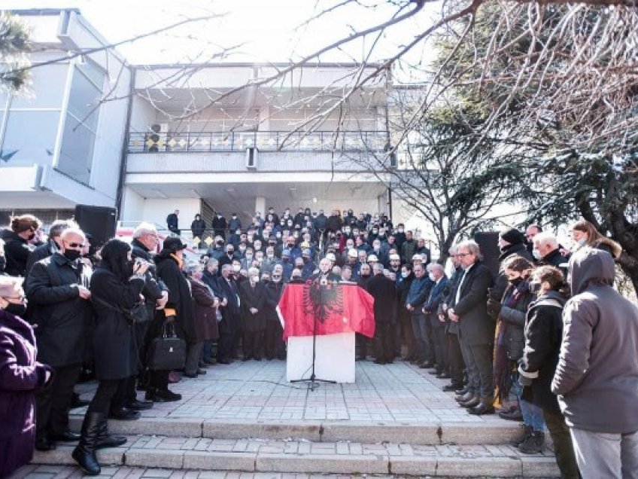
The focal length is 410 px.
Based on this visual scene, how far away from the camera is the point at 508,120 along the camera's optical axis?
455 centimetres

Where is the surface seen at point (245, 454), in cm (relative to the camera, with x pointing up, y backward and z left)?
(-195, -376, 67)

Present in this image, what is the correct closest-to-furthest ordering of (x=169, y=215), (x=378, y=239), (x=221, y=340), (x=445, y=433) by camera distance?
(x=445, y=433) < (x=221, y=340) < (x=378, y=239) < (x=169, y=215)

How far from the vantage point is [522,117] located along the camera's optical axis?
4363 mm

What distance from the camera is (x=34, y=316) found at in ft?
12.2

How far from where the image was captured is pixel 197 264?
27.7ft

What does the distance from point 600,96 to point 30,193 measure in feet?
56.5

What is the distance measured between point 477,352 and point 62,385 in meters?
4.32

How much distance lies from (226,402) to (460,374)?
130 inches

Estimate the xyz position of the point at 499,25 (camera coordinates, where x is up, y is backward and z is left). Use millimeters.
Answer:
(1388, -2685, -1172)

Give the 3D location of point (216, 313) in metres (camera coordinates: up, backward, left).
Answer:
(-1.25, -6.98, 1.74)

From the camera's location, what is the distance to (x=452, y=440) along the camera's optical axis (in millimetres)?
4090

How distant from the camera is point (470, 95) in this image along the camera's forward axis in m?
5.39

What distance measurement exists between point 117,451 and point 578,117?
5.50m

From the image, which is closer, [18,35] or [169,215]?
[18,35]

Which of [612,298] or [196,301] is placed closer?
[612,298]

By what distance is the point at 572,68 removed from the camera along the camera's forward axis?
109 inches

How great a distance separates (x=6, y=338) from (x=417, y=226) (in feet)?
48.4

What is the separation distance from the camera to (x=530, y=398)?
11.1 ft

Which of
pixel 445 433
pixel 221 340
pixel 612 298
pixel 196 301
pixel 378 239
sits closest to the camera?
pixel 612 298

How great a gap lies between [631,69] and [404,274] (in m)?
6.52

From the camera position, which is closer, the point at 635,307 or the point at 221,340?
the point at 635,307

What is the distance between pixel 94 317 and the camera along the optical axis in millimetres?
3914
